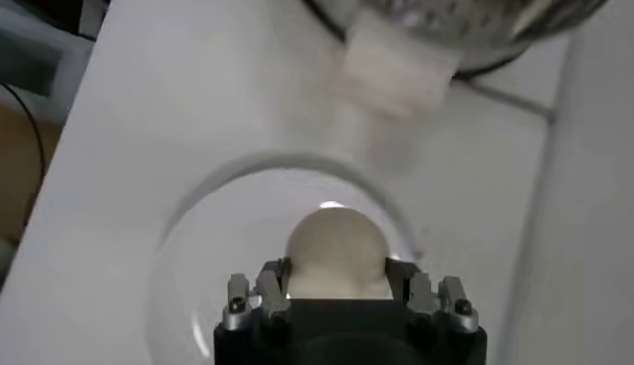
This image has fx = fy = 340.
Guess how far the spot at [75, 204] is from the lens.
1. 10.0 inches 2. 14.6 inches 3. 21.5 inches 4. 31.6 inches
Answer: 2. 14.6 inches
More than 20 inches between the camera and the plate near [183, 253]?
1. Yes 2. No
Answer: 2. No
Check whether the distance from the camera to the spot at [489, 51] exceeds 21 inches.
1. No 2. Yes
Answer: 1. No
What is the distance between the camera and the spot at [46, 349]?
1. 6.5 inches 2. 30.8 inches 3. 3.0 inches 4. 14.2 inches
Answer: 4. 14.2 inches
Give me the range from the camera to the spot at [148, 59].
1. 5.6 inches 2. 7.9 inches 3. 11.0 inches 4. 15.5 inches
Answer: 4. 15.5 inches
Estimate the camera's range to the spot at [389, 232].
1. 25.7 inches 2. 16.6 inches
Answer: 2. 16.6 inches
